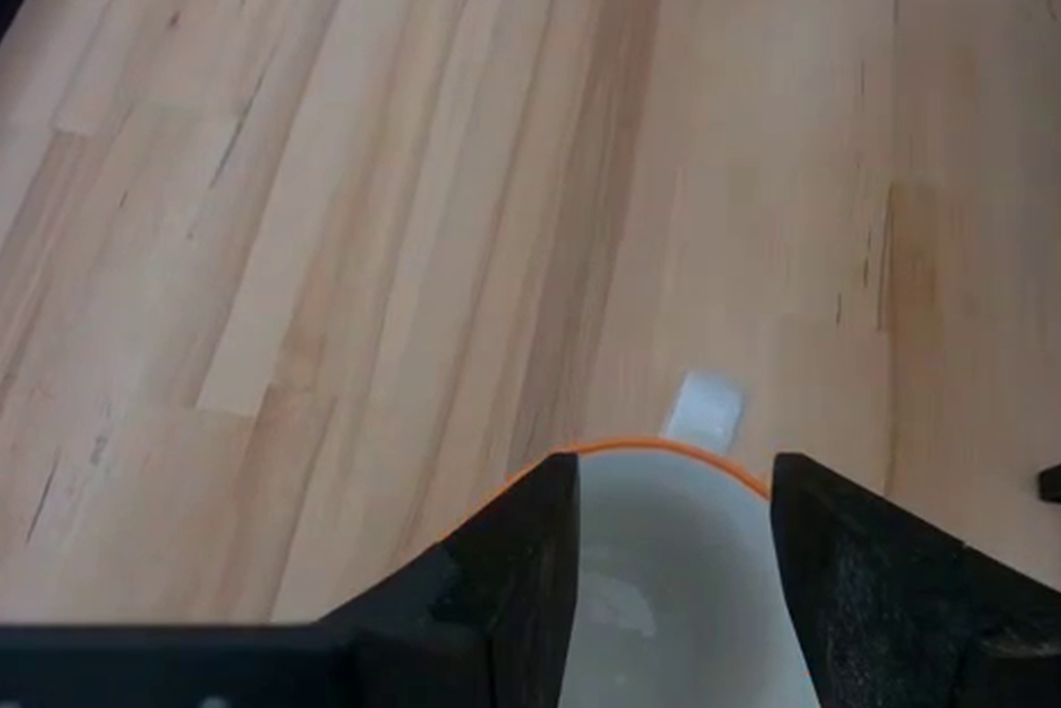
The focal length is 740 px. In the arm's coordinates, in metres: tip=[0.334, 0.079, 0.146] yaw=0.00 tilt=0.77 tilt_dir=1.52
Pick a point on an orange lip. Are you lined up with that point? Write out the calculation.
Orange lip: pixel (613, 445)
Going straight down, the gripper lands at: (657, 563)
Offset right in the image ≈ -0.011 m
Offset up in the image ≈ 0.024 m
Image right, in the arm's axes = (cos(yaw), sin(yaw)) = (cos(0.00), sin(0.00)) = (1.000, 0.000)
Image up, in the arm's axes = (-sin(yaw), cos(yaw)) = (0.000, 1.000)
Move = offset right × image right + offset up × image up = -0.011 × (1.000, 0.000) + 0.024 × (0.000, 1.000) = (-0.011, 0.024) m
Goal = tip + move = (0.334, 0.079) + (-0.011, 0.024) = (0.323, 0.103) m
Distance to move = √((-0.011)² + 0.024²) = 0.026 m
Lined up (within 0.02 m)? 0.026 ≥ 0.02, so no
